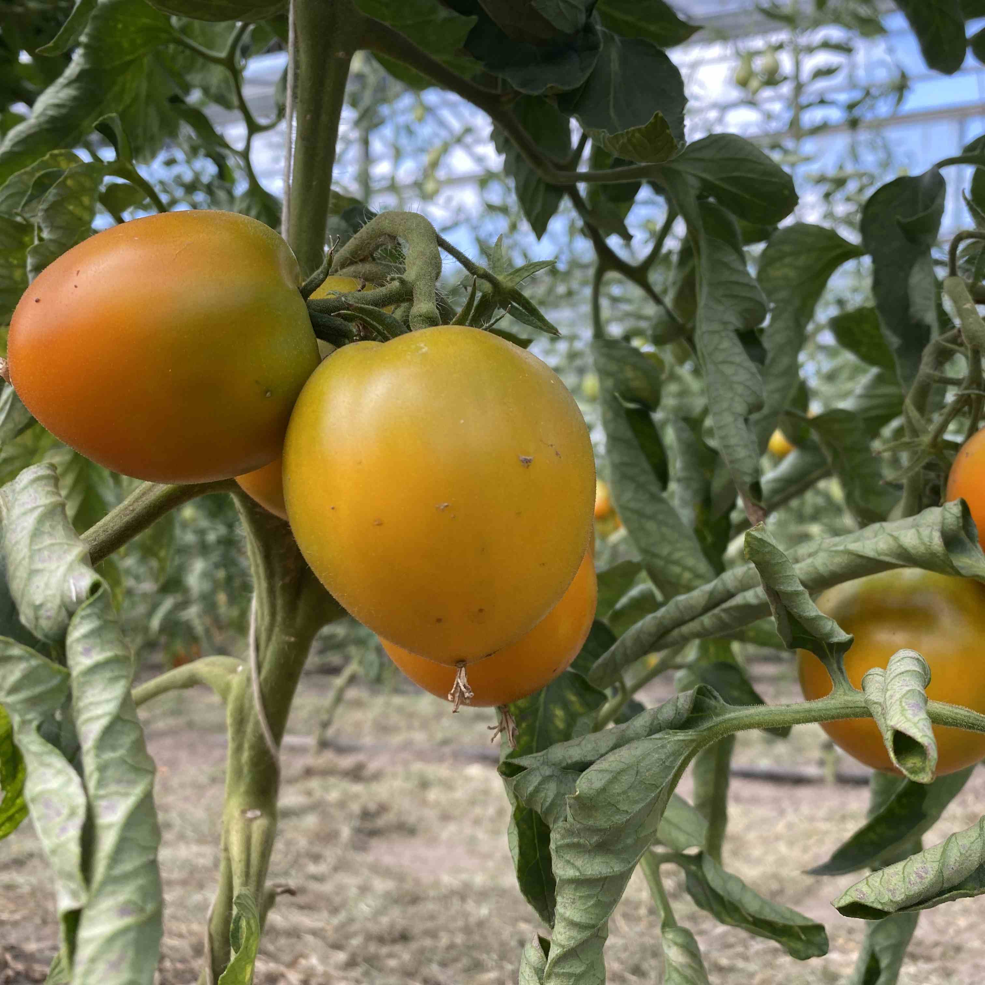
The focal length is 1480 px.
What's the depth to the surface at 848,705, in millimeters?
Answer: 360 millimeters
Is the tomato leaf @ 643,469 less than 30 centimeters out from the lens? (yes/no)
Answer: No
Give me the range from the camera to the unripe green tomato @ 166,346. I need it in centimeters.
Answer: 32.8 centimeters
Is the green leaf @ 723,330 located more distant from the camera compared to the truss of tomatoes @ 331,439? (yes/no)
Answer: Yes
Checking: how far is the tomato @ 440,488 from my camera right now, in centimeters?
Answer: 31.5 centimeters
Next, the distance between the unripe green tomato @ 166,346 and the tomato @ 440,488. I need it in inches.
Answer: 2.8 inches
